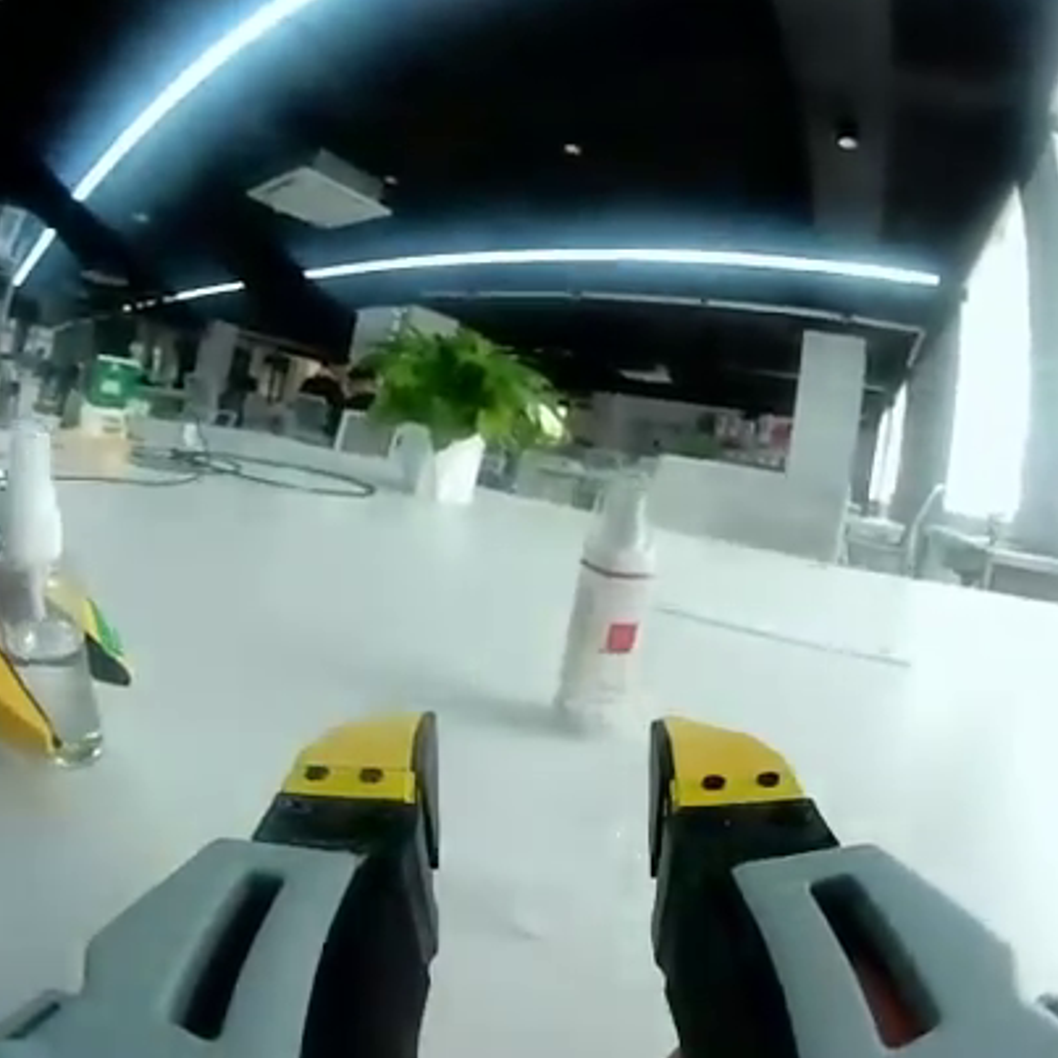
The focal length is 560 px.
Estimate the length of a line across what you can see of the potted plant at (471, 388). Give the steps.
Real span ≈ 26.4 cm
Endpoints: (394, 444), (516, 357)
Apparent span = √((516 - 394)² + (444 - 357)²) = 150 px
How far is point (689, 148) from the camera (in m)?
2.65
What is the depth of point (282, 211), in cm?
374.5
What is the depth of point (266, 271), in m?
4.71
